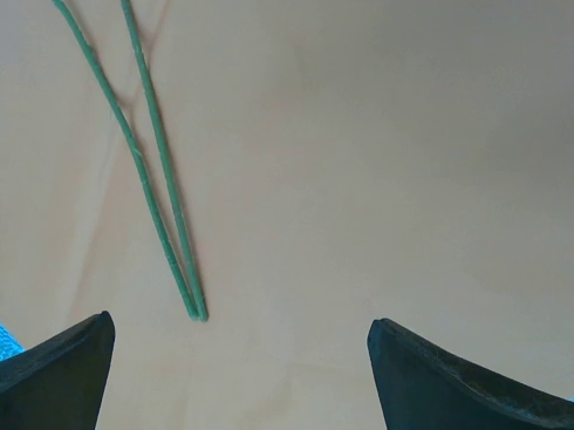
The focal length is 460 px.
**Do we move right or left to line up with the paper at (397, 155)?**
right

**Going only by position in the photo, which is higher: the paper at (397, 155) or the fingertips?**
the paper at (397, 155)

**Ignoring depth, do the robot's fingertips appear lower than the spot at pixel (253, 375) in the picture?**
no

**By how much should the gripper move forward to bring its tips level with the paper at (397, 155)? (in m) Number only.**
0.096

